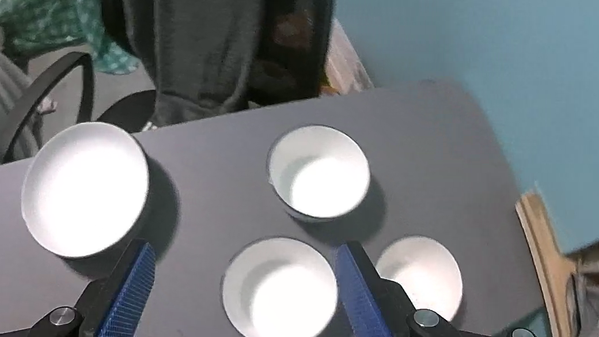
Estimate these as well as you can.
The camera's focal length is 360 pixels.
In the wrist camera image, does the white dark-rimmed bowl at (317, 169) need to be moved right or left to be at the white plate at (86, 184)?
left
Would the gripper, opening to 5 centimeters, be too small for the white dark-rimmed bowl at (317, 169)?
yes
